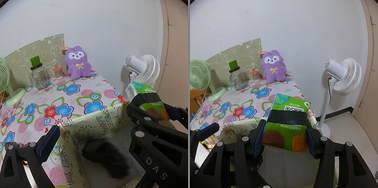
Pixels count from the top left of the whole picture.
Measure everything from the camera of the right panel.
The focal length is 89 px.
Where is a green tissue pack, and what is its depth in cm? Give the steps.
Position in the image: (288, 124)
Opposite edges: (267, 118), (306, 126)
Span in pixels = √((306 - 267)² + (126 - 118)²) = 40 px
Real span ≈ 4.5 cm
Depth = focal length × real span / span in pixels = 89 × 4.5 / 40 = 10.0 cm
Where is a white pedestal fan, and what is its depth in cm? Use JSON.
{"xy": [341, 78], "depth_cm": 50.5}
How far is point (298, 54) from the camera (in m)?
0.57
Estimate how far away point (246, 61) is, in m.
0.55
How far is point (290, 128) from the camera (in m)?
0.09
